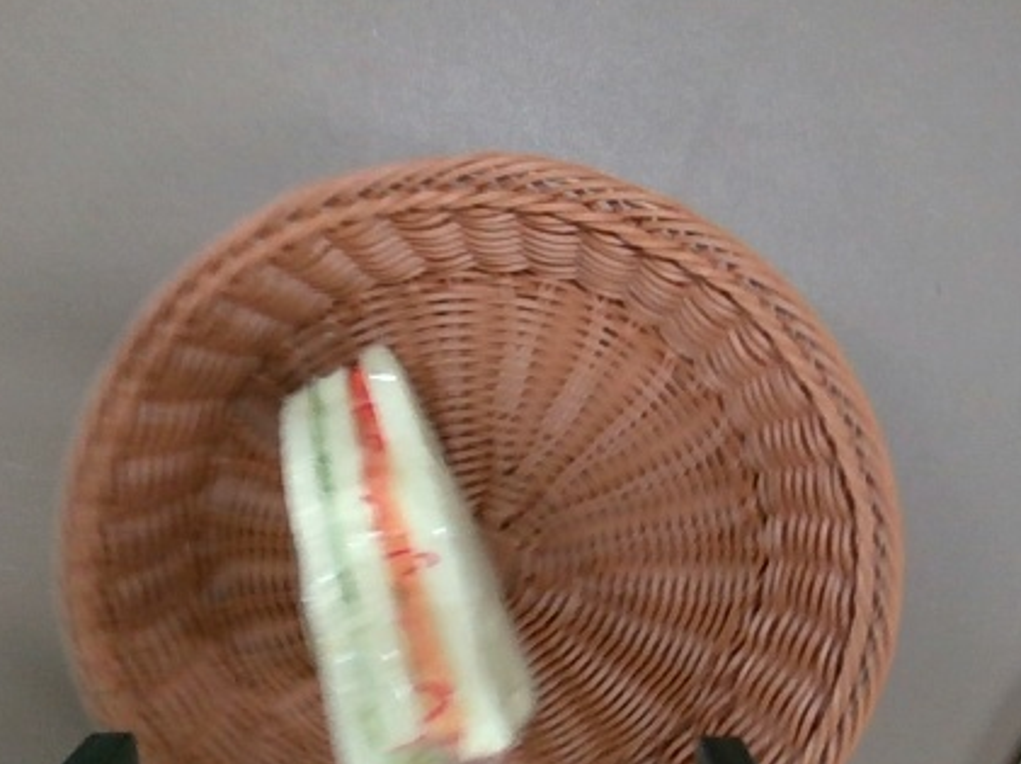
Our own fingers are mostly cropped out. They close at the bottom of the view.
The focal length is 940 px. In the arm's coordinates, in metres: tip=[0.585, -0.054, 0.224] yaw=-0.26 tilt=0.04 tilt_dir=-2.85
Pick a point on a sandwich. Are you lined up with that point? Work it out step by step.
Sandwich: pixel (396, 578)
Where the gripper would land: (468, 533)
Error right in the picture: about -0.020 m
Error up in the picture: about -0.009 m
Picture right, in the arm's axes = (cos(yaw), sin(yaw)) = (cos(-0.26), sin(-0.26)) = (0.966, -0.257)
Picture up, in the arm's axes = (-sin(yaw), cos(yaw)) = (0.257, 0.966)
Move = error right * picture right + error up * picture up = -0.020 * (0.966, -0.257) + (-0.009) * (0.257, 0.966) = (-0.022, -0.004) m
New position = tip + move = (0.585, -0.054) + (-0.022, -0.004) = (0.563, -0.058) m
Distance to move = sqrt((-0.022)^2 + (-0.004)^2) = 0.022 m
Lined up (within 0.02 m)? 0.022 >= 0.02, so no
